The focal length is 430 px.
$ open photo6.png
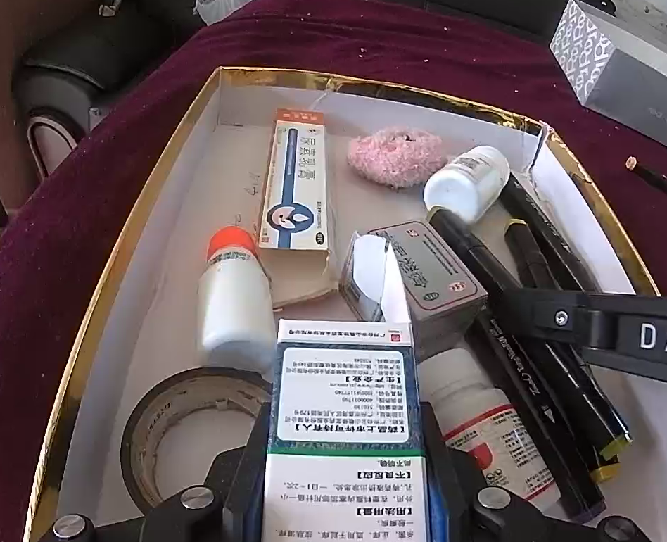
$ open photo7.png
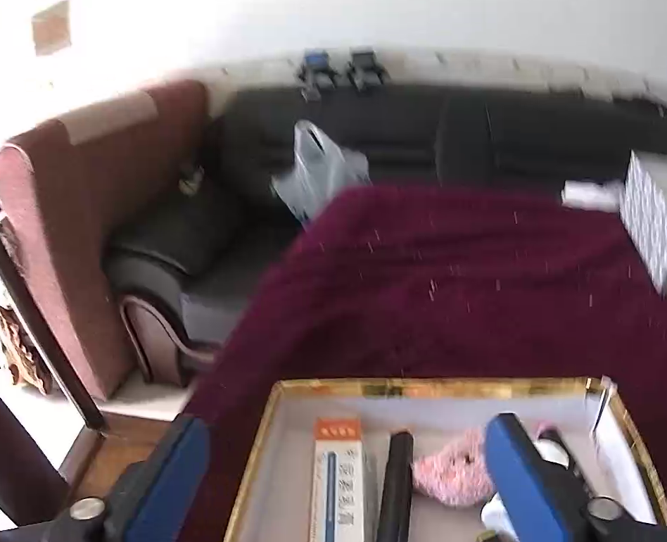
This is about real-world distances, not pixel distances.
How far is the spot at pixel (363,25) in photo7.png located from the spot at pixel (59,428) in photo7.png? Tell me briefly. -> Roughly 174.7 centimetres.
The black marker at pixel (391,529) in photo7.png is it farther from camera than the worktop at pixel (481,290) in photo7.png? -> Nope.
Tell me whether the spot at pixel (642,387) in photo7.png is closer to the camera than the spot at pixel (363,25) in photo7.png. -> Yep.
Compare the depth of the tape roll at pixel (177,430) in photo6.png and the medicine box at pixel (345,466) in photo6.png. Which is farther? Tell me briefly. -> It would be the tape roll.
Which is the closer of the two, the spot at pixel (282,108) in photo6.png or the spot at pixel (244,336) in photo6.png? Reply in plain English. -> The spot at pixel (244,336) in photo6.png, by the look of it.
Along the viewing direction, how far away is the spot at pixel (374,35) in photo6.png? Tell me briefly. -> 44.0 centimetres or so.
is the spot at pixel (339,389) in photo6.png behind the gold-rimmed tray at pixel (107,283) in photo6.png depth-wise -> Nope.
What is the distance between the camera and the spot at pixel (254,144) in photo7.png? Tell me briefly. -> Looks like 144.1 centimetres.
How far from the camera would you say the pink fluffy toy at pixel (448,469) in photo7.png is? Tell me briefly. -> Somewhere near 20.8 centimetres.
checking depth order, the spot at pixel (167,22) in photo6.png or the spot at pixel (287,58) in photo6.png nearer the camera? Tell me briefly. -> Pretty sure it's the spot at pixel (287,58) in photo6.png.
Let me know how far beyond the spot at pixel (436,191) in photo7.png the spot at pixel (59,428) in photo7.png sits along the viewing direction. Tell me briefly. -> Close to 46.5 centimetres.
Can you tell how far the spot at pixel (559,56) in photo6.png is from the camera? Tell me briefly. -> It's roughly 50.4 centimetres from the lens.
